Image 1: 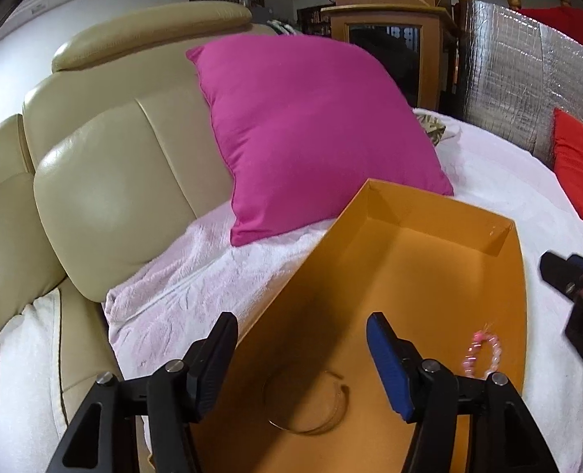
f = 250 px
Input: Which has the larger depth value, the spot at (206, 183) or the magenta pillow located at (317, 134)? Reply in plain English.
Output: The spot at (206, 183) is the more distant one.
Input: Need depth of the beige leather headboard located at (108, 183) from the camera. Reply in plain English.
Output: 28.9cm from the camera.
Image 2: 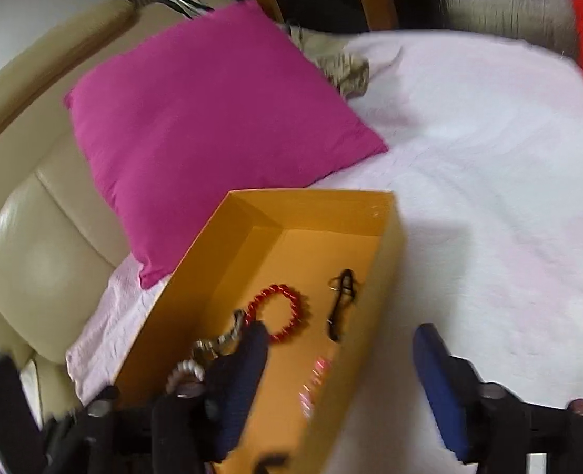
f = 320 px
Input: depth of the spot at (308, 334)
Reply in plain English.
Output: I'd say 27.1cm.
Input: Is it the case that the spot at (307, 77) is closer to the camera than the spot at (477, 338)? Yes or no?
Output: No
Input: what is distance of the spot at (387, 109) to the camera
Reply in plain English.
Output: Approximately 48.4cm.
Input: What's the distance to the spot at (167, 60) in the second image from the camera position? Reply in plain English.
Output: Roughly 37.9cm.
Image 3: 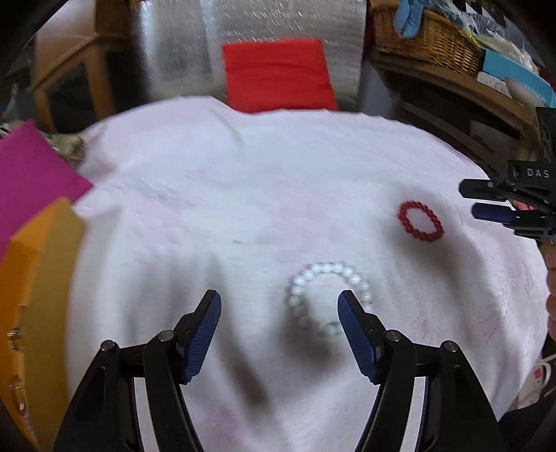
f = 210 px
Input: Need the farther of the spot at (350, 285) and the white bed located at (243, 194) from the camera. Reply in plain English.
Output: The white bed located at (243, 194) is the more distant one.
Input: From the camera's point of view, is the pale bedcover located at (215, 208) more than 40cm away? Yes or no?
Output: No
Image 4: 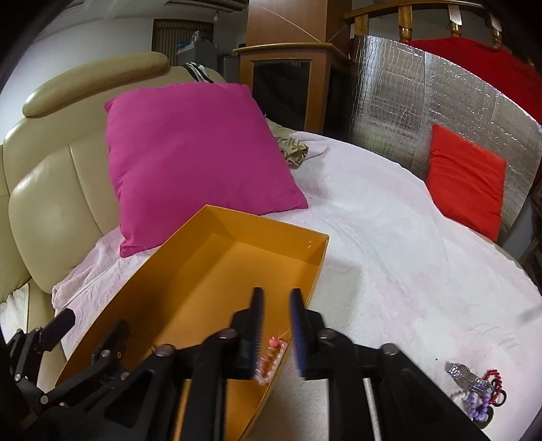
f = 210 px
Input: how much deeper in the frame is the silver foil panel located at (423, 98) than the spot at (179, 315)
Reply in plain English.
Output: Approximately 30.7cm.
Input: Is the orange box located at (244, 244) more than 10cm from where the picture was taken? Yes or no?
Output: Yes
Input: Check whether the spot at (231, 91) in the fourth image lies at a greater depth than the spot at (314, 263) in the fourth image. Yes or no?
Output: Yes
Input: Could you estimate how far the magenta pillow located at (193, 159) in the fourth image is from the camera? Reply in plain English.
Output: 31.1cm from the camera.
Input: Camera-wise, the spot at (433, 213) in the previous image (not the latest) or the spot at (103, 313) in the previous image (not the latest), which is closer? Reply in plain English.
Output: That's the spot at (103, 313) in the previous image (not the latest).
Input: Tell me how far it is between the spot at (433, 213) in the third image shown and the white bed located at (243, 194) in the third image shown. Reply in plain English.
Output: roughly 24.5cm
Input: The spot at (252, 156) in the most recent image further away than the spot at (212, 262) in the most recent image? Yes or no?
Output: Yes
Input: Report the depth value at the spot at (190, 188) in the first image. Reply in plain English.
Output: Maybe 34.5cm.
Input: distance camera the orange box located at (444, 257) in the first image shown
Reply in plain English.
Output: The camera is 26.0cm from the orange box located at (444, 257) in the first image shown.
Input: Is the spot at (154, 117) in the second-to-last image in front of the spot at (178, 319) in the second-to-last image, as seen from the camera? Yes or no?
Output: No
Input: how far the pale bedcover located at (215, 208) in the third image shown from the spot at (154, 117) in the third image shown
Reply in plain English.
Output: It's about 39.4cm.
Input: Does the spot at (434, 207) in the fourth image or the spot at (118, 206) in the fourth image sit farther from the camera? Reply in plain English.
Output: The spot at (434, 207) in the fourth image sits farther back.
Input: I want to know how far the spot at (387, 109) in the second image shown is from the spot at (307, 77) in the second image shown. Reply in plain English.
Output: ~14.9cm
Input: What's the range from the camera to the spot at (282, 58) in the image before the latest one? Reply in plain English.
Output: 58.3cm or so.
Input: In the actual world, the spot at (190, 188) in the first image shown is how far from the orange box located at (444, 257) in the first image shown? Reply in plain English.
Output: My estimate is 35.3cm.
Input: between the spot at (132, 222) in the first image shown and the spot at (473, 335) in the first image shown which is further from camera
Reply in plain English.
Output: That's the spot at (132, 222) in the first image shown.
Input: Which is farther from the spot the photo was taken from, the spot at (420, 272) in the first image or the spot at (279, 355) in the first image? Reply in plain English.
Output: The spot at (420, 272) in the first image, I'd say.
